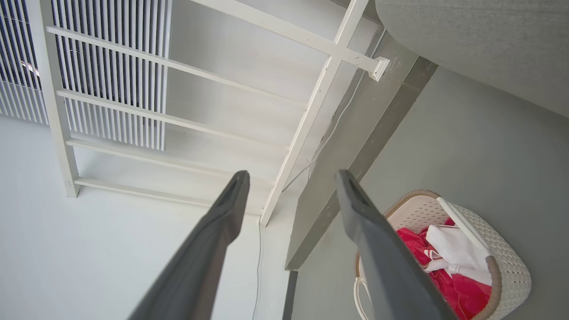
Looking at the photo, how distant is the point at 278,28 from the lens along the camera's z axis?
636 millimetres

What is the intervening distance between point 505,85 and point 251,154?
996mm

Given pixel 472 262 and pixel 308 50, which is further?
pixel 308 50

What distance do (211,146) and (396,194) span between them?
848mm

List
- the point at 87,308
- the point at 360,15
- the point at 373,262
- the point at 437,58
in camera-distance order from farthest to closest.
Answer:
the point at 87,308
the point at 360,15
the point at 437,58
the point at 373,262

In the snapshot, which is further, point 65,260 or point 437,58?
point 65,260

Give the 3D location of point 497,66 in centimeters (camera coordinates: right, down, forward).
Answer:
(21.8, -9.6, 21.2)

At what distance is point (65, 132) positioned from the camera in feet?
2.402

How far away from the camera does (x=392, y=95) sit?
0.641 meters

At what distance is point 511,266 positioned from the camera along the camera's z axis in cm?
28.9

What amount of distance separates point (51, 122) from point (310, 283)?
1172mm

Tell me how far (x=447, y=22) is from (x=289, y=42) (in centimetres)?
73.2

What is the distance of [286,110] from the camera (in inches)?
40.72

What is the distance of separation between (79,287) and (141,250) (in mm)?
255

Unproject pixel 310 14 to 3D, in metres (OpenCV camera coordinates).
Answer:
(0.100, -0.558, 0.828)

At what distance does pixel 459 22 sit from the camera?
0.215 meters

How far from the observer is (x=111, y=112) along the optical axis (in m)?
0.732

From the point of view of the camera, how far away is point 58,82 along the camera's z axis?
64.8 centimetres

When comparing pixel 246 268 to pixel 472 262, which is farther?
pixel 246 268

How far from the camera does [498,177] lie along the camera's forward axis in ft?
1.294

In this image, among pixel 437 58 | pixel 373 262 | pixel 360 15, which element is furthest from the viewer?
pixel 360 15

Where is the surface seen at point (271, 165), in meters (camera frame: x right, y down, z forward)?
(-0.071, 0.036, 1.181)

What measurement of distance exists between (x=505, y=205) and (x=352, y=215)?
18.61 inches
